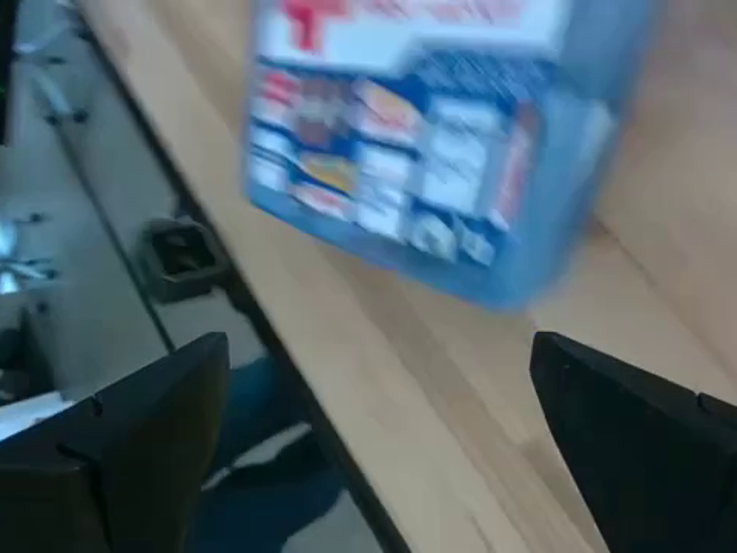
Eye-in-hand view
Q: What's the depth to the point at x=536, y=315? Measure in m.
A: I'd estimate 0.204 meters.
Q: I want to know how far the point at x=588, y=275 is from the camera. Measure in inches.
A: Maybe 7.4 inches.
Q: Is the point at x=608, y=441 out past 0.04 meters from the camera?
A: yes
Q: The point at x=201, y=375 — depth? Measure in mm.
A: It's about 88 millimeters away.
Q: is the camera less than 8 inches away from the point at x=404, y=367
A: no
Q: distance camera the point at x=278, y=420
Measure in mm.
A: Maybe 328 millimeters.
